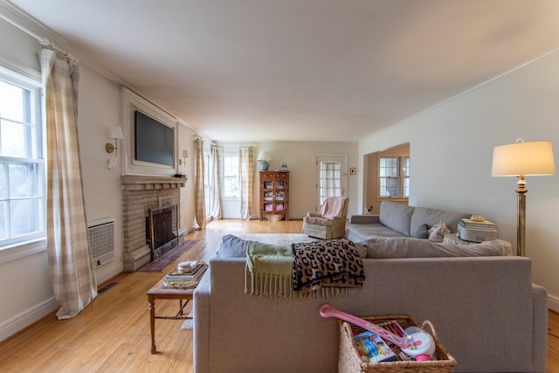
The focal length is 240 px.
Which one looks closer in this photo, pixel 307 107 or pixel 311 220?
pixel 307 107

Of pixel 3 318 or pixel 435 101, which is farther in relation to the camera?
pixel 435 101

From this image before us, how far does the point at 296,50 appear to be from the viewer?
85.7 inches

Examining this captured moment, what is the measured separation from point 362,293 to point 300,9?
188 cm

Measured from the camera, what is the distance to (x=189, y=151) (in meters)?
5.39

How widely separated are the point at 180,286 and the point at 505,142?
3.53 metres

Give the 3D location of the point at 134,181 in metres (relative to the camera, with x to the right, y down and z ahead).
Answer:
(-1.86, -0.07, 3.13)

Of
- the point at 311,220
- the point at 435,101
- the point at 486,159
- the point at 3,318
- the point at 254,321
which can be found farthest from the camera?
the point at 311,220

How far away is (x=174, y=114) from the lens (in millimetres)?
4410

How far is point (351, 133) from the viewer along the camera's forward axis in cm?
593

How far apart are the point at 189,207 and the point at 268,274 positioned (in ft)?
14.9

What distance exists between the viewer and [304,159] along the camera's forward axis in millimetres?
7277

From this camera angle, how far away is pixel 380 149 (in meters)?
5.84

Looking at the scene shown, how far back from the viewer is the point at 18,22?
1.80 metres

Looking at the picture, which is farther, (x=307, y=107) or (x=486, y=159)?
(x=307, y=107)

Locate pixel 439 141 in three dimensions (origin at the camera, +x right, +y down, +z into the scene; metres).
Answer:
(2.44, -0.68, 3.69)

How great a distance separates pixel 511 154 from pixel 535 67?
1.13 metres

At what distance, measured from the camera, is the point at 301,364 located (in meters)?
1.43

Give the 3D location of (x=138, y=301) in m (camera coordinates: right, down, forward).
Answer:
(-1.40, 1.15, 2.42)

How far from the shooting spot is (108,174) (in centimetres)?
288

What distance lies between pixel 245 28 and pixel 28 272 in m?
2.61

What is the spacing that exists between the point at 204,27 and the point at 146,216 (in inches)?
109

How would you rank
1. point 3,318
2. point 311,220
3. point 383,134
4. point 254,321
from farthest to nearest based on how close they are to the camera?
1. point 383,134
2. point 311,220
3. point 3,318
4. point 254,321
